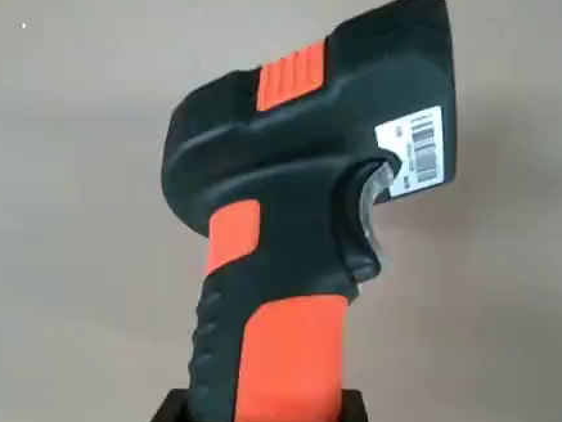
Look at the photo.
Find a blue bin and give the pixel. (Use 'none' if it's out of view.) none
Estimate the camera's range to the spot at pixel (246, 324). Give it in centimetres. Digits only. 12.6
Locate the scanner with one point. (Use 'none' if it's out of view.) (310, 182)
